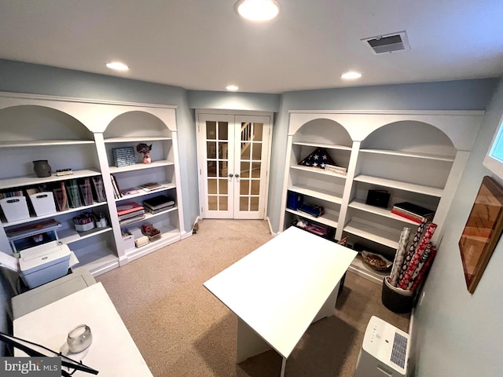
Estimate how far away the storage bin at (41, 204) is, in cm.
196.0
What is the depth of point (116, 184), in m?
2.496
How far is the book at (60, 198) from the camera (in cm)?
209.4
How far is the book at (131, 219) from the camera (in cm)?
272.2
